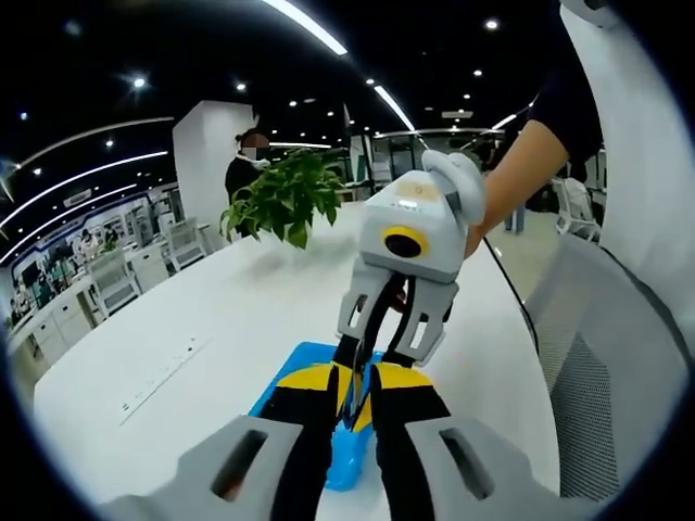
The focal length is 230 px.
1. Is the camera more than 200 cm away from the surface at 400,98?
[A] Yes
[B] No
A
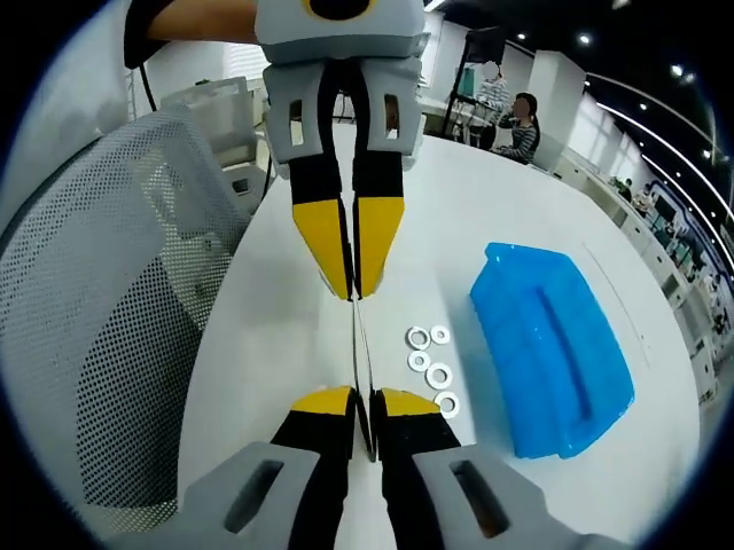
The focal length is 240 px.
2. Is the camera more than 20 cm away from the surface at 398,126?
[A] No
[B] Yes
A
